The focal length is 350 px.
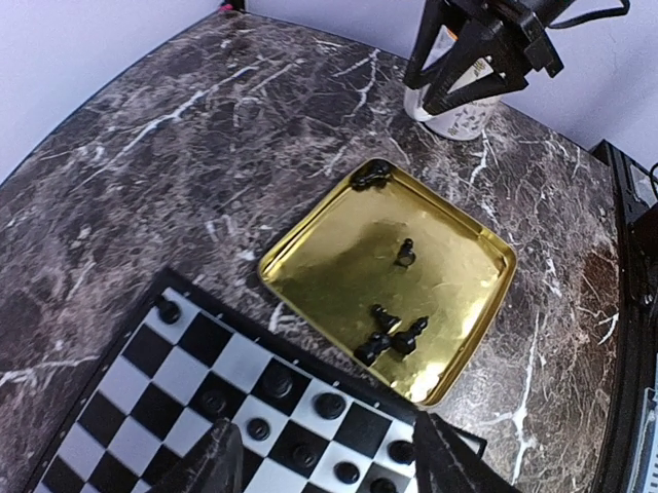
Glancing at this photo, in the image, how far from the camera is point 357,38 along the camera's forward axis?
0.542 metres

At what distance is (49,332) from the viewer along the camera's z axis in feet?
0.768

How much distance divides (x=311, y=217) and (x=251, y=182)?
0.229 ft

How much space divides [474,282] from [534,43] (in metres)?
0.202

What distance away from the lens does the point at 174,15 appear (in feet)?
1.521

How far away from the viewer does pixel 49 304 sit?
246mm

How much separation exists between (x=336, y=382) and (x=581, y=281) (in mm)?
284

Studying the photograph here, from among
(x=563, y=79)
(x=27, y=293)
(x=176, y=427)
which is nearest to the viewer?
(x=176, y=427)

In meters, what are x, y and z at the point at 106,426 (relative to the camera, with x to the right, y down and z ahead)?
(-0.150, 0.126, 0.194)

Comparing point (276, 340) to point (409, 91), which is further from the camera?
point (409, 91)

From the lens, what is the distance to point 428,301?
11.03 inches

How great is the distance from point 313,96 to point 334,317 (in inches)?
10.69

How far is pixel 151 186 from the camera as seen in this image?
0.314m

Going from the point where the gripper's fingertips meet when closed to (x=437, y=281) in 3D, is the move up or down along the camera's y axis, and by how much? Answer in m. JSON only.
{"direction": "up", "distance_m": 0.025}

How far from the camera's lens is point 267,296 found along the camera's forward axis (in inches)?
10.76

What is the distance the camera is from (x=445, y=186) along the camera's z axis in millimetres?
348

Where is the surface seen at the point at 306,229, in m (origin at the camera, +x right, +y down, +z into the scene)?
(-0.012, -0.016, 0.302)

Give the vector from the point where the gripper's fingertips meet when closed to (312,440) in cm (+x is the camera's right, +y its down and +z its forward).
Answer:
(-0.8, 7.2, 11.6)

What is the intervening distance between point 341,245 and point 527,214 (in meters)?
0.218

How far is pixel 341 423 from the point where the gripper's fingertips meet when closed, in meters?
0.139

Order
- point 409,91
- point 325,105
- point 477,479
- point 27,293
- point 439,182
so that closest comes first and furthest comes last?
1. point 477,479
2. point 27,293
3. point 409,91
4. point 439,182
5. point 325,105

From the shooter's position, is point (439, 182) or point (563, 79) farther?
point (563, 79)

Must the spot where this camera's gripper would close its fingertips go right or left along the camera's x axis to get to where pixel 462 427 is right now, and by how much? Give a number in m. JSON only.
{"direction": "right", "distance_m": 0.107}

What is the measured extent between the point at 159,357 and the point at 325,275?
0.470 ft

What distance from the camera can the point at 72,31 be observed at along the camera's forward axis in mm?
316

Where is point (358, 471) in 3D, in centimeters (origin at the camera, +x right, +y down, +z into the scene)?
(2.5, 14.6, 19.7)
